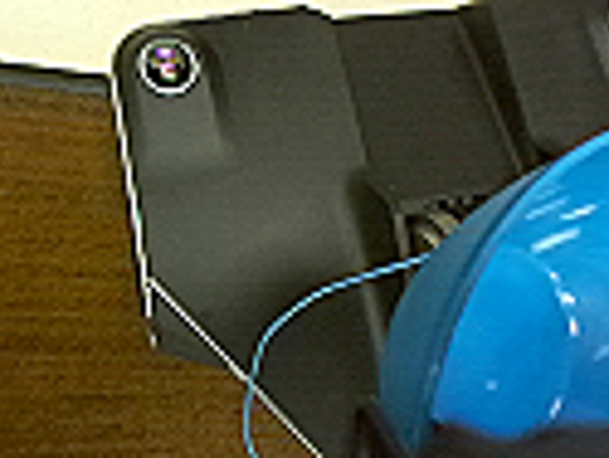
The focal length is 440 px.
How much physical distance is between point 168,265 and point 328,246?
0.147 metres

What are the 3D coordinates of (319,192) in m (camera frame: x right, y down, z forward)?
(0.014, -0.035, 0.424)

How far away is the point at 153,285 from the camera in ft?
1.277

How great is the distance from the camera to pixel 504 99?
50.1cm

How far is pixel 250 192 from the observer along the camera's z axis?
417 millimetres

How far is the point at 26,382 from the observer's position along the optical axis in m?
0.615

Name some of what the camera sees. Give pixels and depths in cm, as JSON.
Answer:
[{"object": "bright blue bowl", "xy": [582, 294], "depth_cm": 19.7}]

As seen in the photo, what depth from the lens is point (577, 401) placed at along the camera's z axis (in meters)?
0.202

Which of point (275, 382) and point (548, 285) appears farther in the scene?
point (275, 382)

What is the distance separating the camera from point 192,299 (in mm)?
392

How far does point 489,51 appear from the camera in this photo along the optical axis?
50.9 centimetres

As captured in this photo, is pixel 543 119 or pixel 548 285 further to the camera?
pixel 543 119

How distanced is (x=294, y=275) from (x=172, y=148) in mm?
164

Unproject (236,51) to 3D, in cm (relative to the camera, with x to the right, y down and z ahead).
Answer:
(-6.8, -17.6, 43.8)

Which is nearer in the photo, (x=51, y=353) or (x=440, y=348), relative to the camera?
(x=440, y=348)

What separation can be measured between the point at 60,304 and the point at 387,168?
499 millimetres

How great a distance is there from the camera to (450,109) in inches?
19.79

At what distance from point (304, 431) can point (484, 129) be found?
1.231 ft
